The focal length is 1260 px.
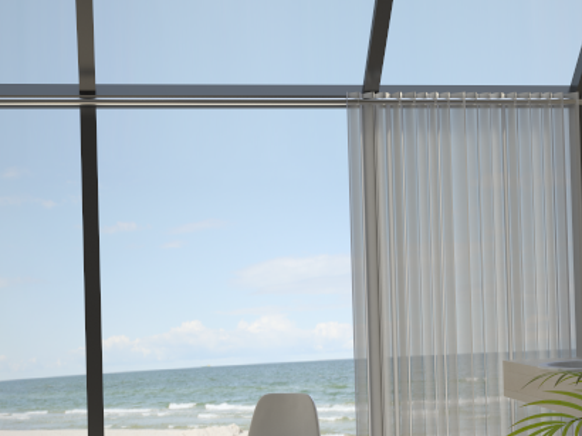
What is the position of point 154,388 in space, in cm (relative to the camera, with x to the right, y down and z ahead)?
(-175, 219, 1620)

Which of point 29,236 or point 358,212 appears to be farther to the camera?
point 29,236

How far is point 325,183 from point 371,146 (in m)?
10.3

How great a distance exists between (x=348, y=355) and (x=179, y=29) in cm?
477

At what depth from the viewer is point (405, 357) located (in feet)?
20.0

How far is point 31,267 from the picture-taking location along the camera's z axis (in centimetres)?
1601

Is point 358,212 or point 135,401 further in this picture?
point 135,401

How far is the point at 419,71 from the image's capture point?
16428 mm

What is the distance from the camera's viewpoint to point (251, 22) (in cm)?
1655

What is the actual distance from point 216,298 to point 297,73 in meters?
3.13

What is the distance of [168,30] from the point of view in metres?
16.5

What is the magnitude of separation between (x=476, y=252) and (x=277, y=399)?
48.6 inches

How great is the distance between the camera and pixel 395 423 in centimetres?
607

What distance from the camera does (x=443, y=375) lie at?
610cm

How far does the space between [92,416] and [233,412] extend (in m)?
10.4

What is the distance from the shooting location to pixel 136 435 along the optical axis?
53.0 feet

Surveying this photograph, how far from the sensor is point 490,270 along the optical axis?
6189 mm

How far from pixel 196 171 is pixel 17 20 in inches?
114

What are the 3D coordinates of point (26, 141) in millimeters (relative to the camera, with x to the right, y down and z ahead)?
(-3313, -957, 16072)

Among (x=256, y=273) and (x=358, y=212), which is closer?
(x=358, y=212)

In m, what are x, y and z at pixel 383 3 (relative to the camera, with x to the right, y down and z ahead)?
(0.44, -1.00, 5.91)
